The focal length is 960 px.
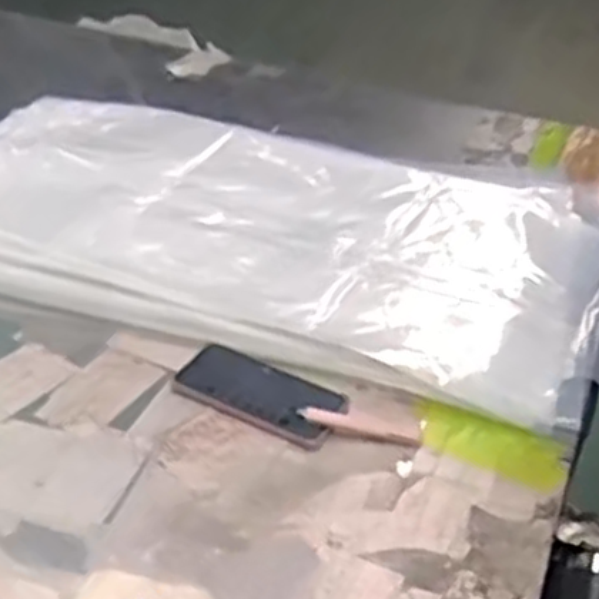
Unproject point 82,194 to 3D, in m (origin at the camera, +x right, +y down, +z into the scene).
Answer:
(-0.271, -0.131, 1.197)

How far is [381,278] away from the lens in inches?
42.74

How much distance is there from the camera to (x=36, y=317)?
987 mm

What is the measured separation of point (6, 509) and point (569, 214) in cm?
79.1

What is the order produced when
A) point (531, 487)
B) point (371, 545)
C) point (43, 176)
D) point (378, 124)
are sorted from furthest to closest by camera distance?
1. point (378, 124)
2. point (43, 176)
3. point (531, 487)
4. point (371, 545)

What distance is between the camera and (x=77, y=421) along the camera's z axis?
2.899ft

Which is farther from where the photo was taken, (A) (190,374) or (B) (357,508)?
(A) (190,374)

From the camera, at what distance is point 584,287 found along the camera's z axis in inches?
44.88

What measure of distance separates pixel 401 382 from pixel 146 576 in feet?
1.344

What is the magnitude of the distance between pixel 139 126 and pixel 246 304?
397 mm

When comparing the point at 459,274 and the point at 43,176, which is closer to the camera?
the point at 459,274

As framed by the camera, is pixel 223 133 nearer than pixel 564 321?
No

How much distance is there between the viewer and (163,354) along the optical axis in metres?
0.977

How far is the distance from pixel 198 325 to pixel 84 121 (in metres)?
0.473

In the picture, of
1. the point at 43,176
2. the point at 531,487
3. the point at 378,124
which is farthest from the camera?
the point at 378,124

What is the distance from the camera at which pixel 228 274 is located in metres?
1.086

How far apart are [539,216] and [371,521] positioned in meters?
0.563

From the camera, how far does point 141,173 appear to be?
122.1 cm

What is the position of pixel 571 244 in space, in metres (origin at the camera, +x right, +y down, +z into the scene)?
(0.341, -0.069, 1.221)

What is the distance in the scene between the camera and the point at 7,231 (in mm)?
1120

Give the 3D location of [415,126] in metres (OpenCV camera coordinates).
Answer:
(0.173, -0.258, 1.445)

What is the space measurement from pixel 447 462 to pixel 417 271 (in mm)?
287

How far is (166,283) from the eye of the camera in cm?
106.7
